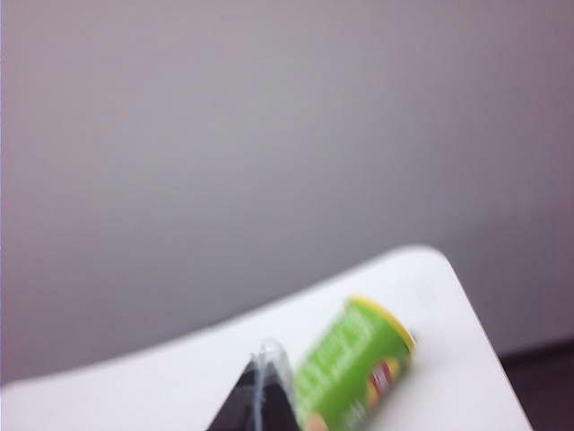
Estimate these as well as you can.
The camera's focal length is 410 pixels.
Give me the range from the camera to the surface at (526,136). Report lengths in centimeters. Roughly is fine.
Depth: 71 centimeters.

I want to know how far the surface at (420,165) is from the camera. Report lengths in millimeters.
Approximately 752 millimeters.

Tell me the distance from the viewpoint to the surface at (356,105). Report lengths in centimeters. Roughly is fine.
The camera is 70 centimeters from the surface at (356,105).

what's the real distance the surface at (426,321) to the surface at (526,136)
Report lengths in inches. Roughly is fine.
Around 19 inches.

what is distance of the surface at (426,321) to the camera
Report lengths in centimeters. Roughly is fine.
The surface at (426,321) sits about 40 centimeters away.

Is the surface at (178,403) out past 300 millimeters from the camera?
Yep

